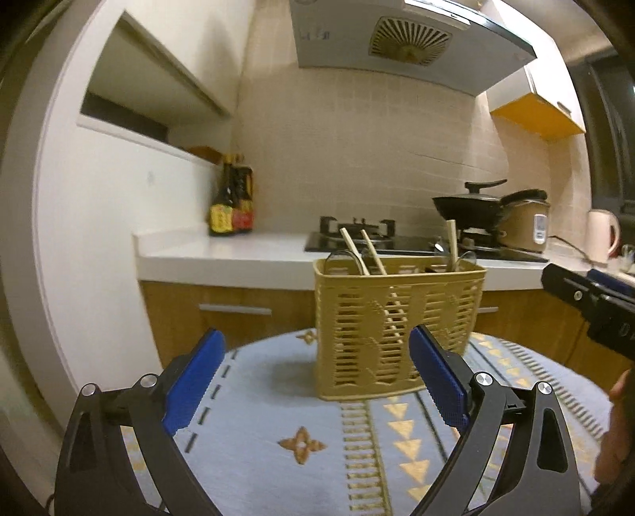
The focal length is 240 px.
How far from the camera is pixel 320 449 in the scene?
174mm

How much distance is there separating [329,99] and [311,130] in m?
0.170

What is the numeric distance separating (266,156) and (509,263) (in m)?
0.929

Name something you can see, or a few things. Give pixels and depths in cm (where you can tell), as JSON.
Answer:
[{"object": "pale kettle", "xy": [603, 234]}, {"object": "black wok", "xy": [468, 206], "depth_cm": 62.7}, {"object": "white counter", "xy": [238, 253]}, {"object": "gas hob", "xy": [357, 232]}, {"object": "tan slotted utensil basket", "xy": [397, 325], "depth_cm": 22.0}, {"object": "rice cooker", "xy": [526, 226], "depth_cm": 73.4}]

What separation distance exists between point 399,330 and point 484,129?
1.242 m

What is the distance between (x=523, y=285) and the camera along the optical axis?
40.9cm

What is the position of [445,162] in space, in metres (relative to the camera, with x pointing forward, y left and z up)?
(0.923, -0.575, 0.455)

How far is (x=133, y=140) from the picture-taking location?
1.125ft

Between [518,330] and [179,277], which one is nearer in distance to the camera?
[179,277]

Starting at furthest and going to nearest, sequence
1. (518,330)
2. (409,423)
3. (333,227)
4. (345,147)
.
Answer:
(345,147), (333,227), (518,330), (409,423)

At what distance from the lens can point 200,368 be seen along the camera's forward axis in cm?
8.4

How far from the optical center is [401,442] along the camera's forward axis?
0.174m

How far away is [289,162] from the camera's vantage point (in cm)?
93.2

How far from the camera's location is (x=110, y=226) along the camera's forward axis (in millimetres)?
323

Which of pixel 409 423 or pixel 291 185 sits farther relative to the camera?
pixel 291 185

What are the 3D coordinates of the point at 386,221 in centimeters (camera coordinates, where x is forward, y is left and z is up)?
(71.8, -21.1, 12.7)

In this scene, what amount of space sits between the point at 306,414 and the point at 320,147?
0.943m

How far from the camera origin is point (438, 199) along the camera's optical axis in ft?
2.352
